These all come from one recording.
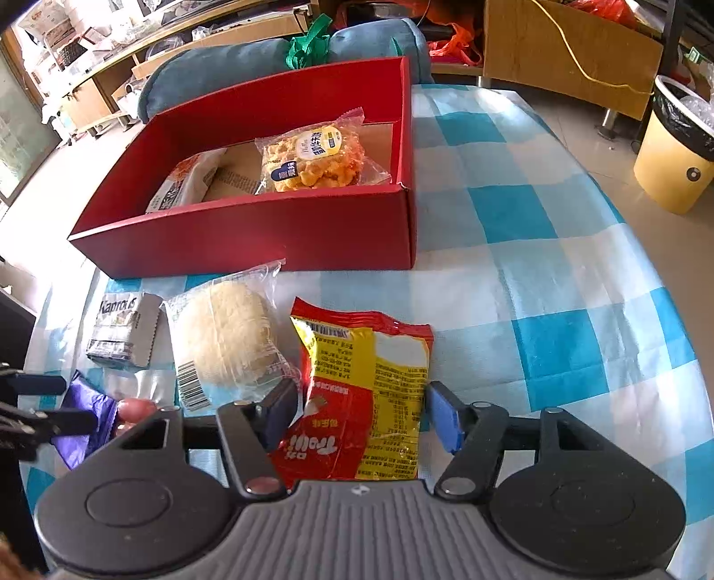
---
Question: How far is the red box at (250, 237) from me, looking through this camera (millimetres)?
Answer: roughly 188 mm

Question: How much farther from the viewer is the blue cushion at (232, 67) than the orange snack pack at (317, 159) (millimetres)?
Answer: roughly 70 mm

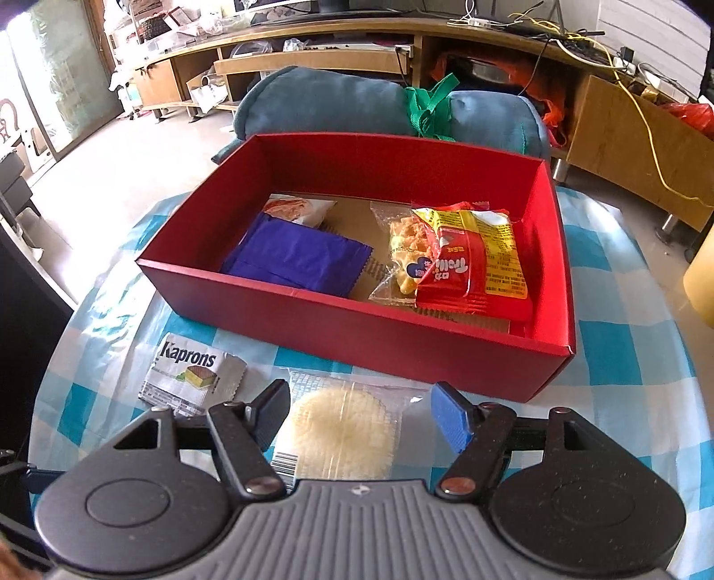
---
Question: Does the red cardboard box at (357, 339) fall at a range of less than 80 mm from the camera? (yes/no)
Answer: no

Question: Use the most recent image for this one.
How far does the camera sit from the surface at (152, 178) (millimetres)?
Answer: roughly 969 mm

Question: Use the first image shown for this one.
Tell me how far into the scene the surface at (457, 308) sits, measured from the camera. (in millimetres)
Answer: roughly 191 mm

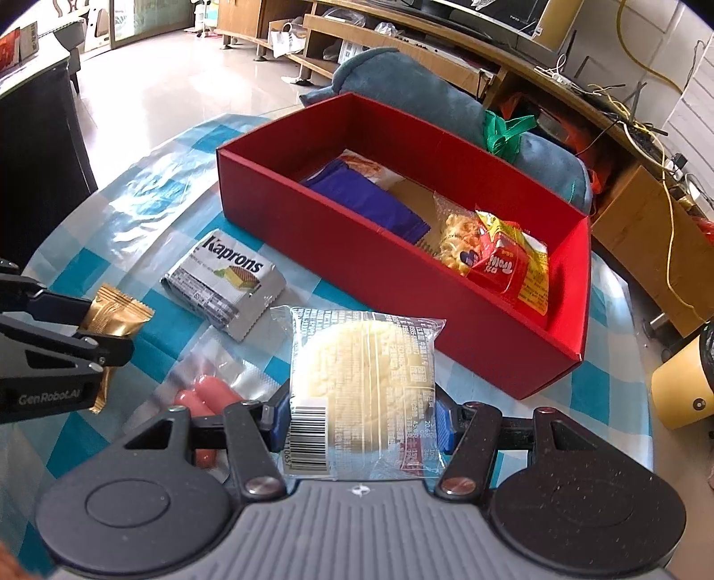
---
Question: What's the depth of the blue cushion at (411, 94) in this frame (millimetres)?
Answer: roughly 313 mm

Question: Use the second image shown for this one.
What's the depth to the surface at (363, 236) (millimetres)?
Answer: roughly 284 mm

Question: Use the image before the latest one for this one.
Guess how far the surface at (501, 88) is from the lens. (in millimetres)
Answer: roughly 641 mm

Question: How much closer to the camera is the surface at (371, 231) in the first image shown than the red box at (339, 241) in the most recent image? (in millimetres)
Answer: 32 mm

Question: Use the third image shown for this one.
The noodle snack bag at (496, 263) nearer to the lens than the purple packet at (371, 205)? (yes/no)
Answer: yes

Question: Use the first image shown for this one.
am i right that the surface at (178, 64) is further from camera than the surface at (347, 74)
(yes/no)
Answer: yes

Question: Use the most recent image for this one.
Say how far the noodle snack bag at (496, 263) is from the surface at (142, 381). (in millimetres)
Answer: roughly 252 mm

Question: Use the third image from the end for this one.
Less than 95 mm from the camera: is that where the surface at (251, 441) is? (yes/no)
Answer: yes

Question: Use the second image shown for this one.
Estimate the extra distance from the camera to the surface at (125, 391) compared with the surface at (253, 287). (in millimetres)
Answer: roughly 46 mm

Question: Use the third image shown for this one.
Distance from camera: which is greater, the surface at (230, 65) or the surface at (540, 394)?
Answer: the surface at (230, 65)

